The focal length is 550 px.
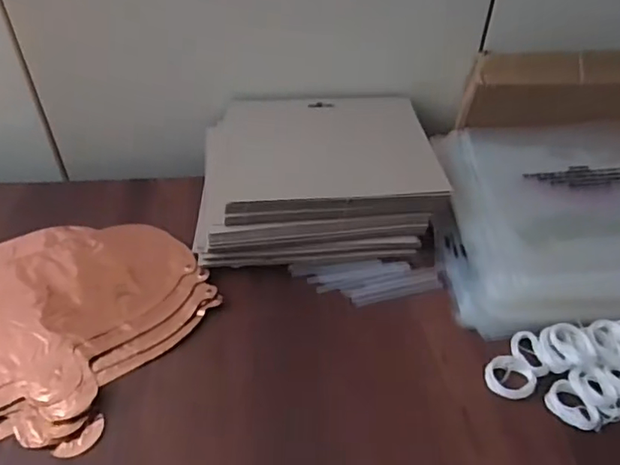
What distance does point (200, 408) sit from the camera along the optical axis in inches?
15.49

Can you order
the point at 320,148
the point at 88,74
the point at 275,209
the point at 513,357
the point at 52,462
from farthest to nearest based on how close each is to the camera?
the point at 88,74, the point at 320,148, the point at 275,209, the point at 513,357, the point at 52,462

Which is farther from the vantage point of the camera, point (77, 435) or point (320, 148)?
point (320, 148)

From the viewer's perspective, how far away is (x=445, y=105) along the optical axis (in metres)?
0.60

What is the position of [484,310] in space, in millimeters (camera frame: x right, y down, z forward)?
(141, 63, 440)

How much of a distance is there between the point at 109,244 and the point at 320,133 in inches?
8.98

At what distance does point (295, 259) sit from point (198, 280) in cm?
8.5

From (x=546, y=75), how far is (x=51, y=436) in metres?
0.53

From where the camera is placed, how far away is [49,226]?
0.54 metres

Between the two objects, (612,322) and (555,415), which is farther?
(612,322)

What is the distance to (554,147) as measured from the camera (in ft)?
1.80

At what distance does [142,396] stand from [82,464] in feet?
0.19

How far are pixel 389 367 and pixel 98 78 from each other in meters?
0.45

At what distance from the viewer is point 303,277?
478 millimetres

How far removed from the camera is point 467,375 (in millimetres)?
414

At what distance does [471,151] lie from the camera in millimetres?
538

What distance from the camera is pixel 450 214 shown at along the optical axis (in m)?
0.50

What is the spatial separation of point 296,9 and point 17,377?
561 mm

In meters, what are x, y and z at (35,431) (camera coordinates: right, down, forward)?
(-0.187, 0.136, 0.373)

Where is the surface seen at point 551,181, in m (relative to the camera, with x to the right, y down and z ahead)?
(0.227, -0.048, 0.513)

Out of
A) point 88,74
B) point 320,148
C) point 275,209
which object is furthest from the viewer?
point 88,74

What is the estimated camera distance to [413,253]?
486 millimetres
